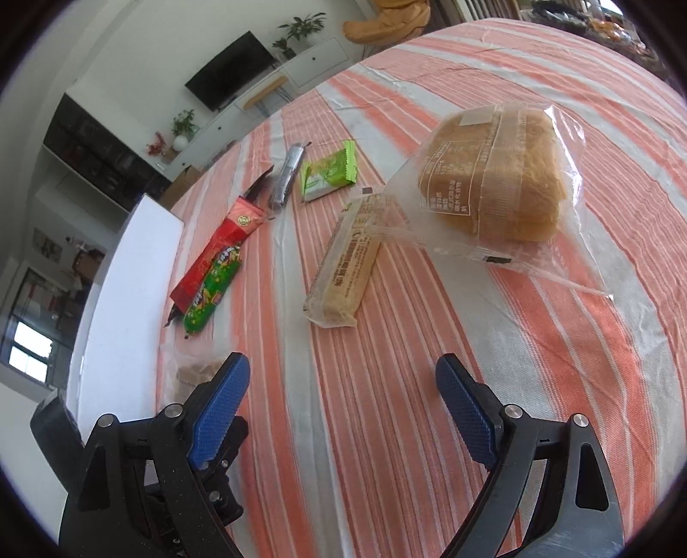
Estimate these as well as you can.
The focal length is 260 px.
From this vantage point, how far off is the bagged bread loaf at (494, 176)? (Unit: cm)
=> 8.4 cm
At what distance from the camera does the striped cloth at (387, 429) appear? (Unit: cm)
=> 11.5 cm
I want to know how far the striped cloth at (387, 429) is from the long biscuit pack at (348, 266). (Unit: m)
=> 0.093 m
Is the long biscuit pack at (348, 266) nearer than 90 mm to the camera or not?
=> nope
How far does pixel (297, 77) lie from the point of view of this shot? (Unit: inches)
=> 78.3 in
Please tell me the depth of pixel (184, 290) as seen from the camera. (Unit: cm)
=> 24.1 cm
